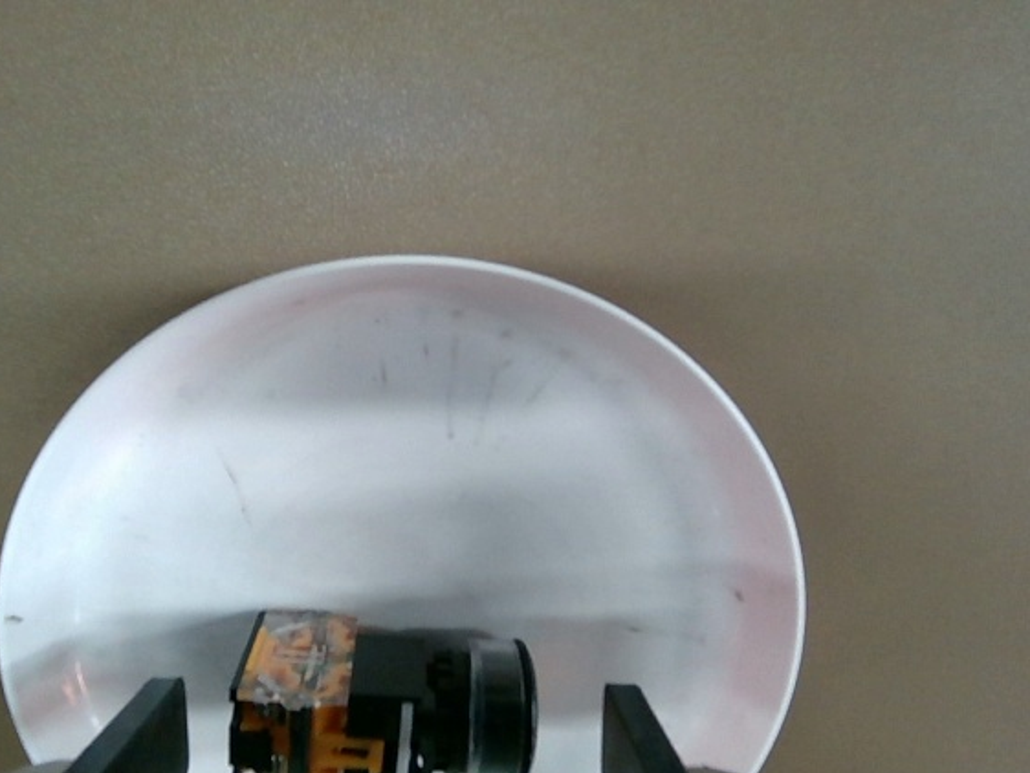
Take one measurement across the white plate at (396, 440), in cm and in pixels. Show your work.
Real size ≈ 17.8 cm
Opposite edges: (0, 567), (799, 567)
Size in the image = 799 - 0 = 799 px
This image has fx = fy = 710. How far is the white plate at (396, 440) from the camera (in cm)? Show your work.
Depth = focal length · real size / size in the image = 710 · 17.8 / 799 = 15.8 cm
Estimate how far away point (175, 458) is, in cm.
16.3
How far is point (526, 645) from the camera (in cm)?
18.4
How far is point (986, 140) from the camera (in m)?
0.156
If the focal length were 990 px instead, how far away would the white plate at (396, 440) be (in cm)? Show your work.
Depth = focal length · real size / size in the image = 990 · 17.8 / 799 = 22.1 cm
